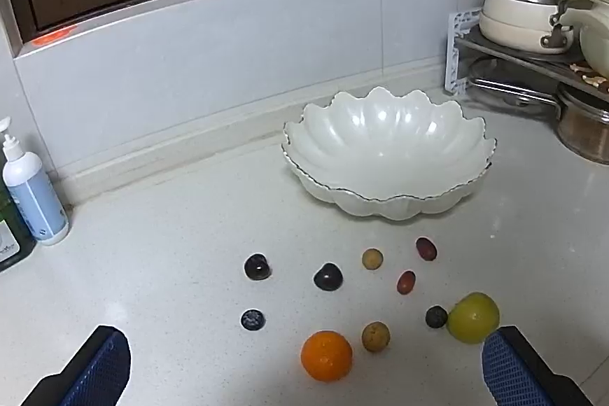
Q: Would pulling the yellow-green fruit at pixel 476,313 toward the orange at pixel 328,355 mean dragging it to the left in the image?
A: yes
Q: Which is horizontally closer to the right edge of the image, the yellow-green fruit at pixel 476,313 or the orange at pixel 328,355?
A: the yellow-green fruit
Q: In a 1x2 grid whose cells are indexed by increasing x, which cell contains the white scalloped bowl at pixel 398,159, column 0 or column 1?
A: column 1
